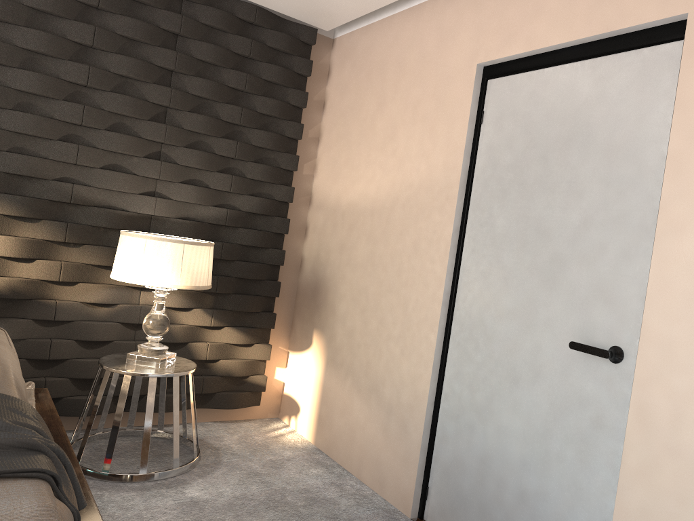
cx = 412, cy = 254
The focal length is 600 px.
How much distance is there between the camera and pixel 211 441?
3316 mm

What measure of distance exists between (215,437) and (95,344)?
82 centimetres

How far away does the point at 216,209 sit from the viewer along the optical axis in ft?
11.3

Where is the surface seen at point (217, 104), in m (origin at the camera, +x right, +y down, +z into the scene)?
(-1.12, -0.86, 3.42)

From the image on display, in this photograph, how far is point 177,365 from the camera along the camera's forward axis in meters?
2.96

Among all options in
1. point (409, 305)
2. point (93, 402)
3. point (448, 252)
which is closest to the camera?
point (448, 252)

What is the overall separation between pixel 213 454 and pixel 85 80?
2.02 meters

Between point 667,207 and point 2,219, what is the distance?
2.93 meters

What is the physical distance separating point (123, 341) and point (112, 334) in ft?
0.23

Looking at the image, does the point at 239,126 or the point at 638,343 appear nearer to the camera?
the point at 638,343

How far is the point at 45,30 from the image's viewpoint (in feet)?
9.50

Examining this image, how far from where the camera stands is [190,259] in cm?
280

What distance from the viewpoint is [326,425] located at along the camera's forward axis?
3.41 m

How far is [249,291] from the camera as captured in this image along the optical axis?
365cm

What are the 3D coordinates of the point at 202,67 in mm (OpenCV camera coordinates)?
(-1181, -1050, 3351)

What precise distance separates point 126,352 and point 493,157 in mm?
2212

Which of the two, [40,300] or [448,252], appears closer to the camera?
[448,252]

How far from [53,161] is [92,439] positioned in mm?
1422

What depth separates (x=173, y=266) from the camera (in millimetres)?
2751

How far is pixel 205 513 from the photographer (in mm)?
2488

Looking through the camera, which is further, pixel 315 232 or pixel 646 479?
pixel 315 232

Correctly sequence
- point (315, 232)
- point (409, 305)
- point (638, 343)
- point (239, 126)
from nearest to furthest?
point (638, 343)
point (409, 305)
point (239, 126)
point (315, 232)

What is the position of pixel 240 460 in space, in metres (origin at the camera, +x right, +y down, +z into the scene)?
(-0.90, 1.07, 3.10)
